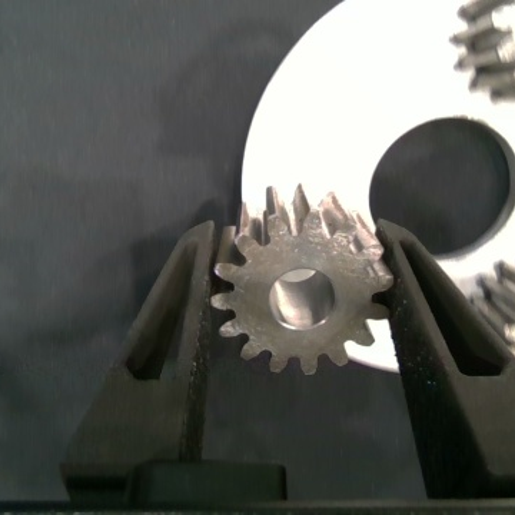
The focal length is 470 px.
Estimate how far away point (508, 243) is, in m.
0.158
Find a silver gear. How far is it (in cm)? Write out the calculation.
Position in the image: (293, 314)
Edge pixels: (214, 267), (376, 293)
Span in pixels = sqrt((376 - 214)^2 + (293 - 267)^2) = 164 px
Physical span ≈ 3.6 cm
Distance = focal length * physical span / span in pixels = 470 * 3.6 / 164 = 10.3 cm
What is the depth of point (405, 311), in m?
0.096
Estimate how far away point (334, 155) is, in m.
0.154
